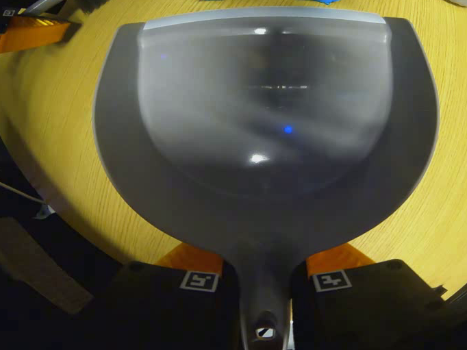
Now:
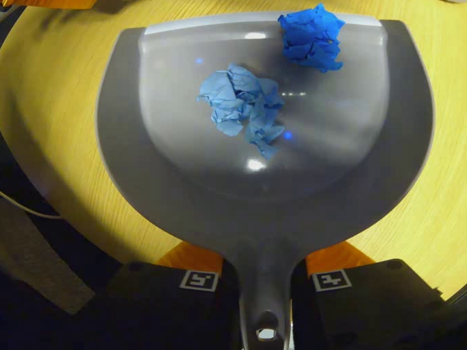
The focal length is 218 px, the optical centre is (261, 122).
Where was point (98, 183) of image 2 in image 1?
[106, 186]
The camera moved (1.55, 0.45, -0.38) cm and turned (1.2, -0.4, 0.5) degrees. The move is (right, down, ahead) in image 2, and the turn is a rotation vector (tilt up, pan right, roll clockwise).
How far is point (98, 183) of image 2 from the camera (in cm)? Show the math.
In image 1: (106, 186)
Lens distortion: too large to triangulate
Estimated depth ~ 14.4 cm
